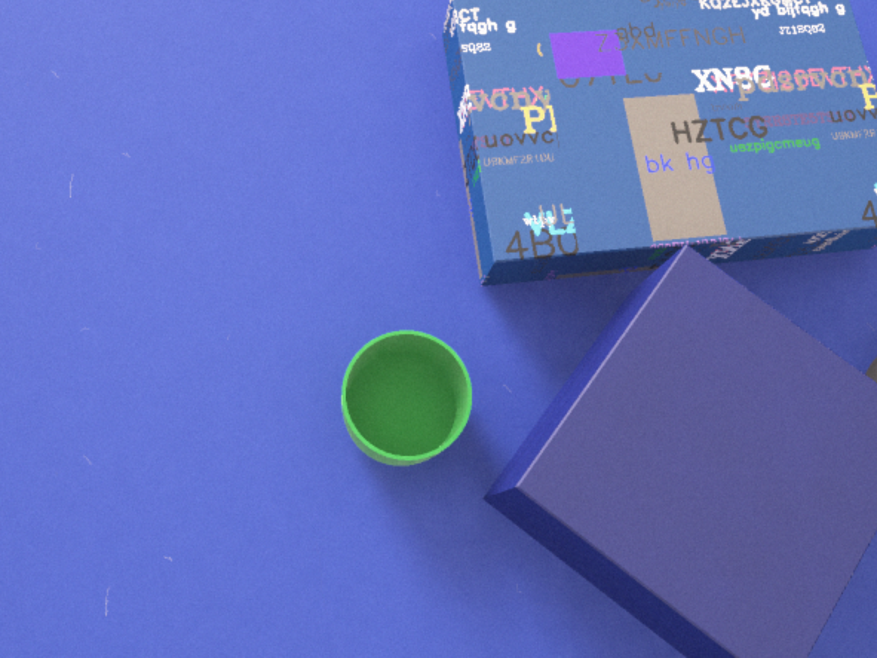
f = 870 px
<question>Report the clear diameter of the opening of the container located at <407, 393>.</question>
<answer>51 mm</answer>
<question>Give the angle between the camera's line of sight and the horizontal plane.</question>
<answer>74 degrees</answer>
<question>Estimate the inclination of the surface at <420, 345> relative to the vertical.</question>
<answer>1 degree</answer>
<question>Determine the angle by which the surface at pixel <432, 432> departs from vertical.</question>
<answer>90 degrees</answer>
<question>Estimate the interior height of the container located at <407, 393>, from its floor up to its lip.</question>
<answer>31 mm</answer>
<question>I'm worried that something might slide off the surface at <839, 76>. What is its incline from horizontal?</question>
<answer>0 degrees</answer>
